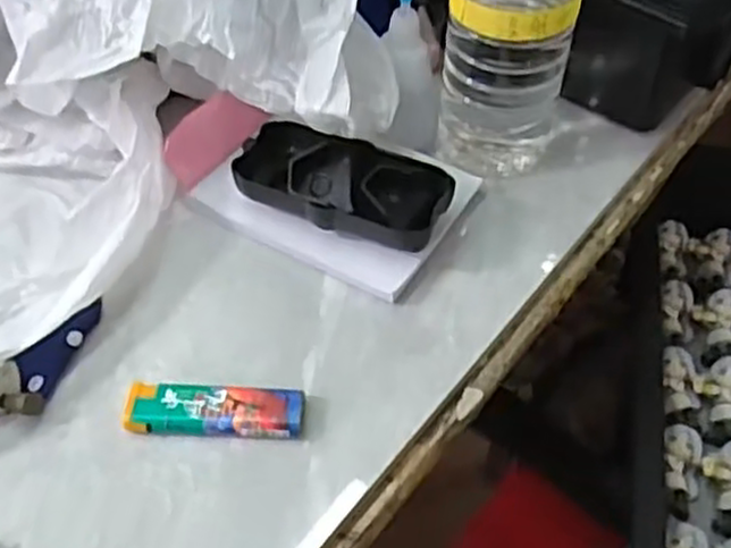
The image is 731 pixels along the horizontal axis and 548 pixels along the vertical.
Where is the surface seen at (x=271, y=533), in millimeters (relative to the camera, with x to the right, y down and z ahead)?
(-38, 105, 340)

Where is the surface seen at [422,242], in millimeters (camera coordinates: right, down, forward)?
(28, -16, 410)

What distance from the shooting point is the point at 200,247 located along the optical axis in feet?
1.445

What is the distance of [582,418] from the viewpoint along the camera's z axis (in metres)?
0.641

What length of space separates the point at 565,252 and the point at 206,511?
0.729 feet

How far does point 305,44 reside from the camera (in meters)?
0.415

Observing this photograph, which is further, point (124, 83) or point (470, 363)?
point (124, 83)

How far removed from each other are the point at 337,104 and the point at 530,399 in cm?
32.7

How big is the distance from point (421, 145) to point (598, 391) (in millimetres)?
285

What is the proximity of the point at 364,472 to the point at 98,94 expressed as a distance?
0.254 meters

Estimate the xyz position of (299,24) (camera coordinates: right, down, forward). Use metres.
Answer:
(-0.033, -0.123, 0.412)

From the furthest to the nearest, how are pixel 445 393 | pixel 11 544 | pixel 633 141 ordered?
pixel 633 141, pixel 445 393, pixel 11 544

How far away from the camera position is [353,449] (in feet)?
1.187

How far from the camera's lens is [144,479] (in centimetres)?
35.2

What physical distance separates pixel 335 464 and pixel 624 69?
30.2 cm

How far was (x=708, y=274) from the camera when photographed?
2.122ft

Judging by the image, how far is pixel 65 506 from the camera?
13.65 inches

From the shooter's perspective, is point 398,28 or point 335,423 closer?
point 335,423

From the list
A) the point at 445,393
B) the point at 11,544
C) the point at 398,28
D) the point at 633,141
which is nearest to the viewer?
the point at 11,544

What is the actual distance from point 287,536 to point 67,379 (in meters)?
0.130

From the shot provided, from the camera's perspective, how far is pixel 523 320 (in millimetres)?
419

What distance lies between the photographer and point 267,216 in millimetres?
447

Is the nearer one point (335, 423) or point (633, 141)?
point (335, 423)
